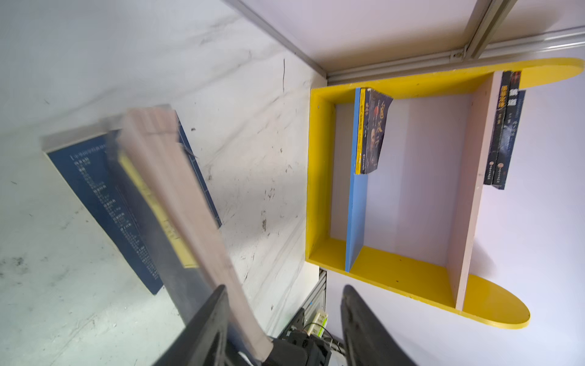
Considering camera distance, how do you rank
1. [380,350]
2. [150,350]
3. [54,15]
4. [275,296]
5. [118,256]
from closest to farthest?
[380,350], [54,15], [118,256], [150,350], [275,296]

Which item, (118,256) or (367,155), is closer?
(118,256)

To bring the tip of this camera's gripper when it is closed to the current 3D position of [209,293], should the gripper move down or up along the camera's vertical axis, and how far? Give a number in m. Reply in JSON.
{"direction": "down", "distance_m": 0.026}

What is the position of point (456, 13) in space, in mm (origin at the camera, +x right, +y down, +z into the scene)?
(334, -308, 405)

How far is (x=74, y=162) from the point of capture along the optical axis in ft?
0.62

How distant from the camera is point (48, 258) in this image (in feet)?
0.63

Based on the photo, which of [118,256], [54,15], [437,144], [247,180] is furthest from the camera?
[437,144]

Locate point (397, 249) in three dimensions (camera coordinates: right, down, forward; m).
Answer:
(0.384, 0.226, 0.720)

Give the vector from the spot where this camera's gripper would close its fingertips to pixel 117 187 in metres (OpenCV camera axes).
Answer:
(-0.181, -0.044, 0.126)

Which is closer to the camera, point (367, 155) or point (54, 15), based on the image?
point (54, 15)

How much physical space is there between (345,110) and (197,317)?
2.588 feet

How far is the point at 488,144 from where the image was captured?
1.372 ft

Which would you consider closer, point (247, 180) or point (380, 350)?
point (380, 350)

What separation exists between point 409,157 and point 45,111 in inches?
30.70

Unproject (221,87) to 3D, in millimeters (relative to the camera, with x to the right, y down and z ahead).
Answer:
(-108, -143, 337)

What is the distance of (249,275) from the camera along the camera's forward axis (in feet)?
1.47

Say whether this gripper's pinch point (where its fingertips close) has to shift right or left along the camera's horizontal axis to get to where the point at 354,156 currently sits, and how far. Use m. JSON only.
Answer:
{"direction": "right", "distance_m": 0.183}

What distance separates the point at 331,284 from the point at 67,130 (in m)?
0.93

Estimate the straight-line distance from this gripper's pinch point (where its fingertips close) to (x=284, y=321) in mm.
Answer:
608

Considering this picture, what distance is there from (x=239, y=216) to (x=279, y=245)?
17.9 centimetres

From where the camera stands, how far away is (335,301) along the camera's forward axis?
89.1cm

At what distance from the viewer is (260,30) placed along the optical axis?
0.41 metres

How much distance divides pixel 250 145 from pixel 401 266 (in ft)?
1.94

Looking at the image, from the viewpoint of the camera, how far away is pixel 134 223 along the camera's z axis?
23.5 centimetres

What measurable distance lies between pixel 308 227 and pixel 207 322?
2.027ft

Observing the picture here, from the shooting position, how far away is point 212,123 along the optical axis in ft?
1.08

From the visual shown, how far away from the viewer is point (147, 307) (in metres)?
0.27
